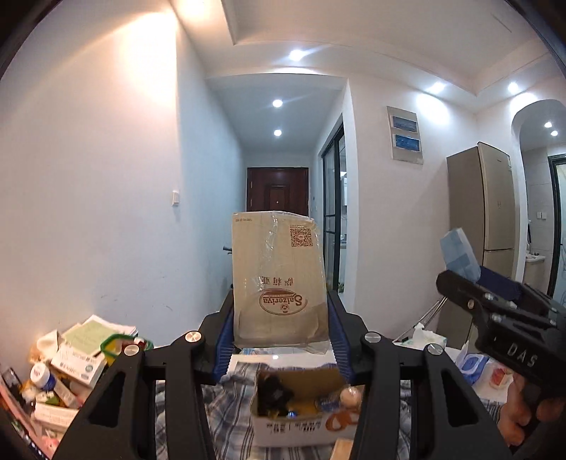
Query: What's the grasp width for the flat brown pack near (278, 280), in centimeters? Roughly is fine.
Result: 5 cm or so.
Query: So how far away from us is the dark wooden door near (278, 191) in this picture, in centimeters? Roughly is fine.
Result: Close to 419 cm.
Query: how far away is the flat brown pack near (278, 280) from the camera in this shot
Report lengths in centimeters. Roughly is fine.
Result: The camera is 11 cm from the flat brown pack near (278, 280).
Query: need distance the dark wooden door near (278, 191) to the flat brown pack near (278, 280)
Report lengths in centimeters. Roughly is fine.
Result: About 419 cm apart.
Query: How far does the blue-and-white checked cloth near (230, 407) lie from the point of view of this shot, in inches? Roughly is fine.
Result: Maybe 13 in.
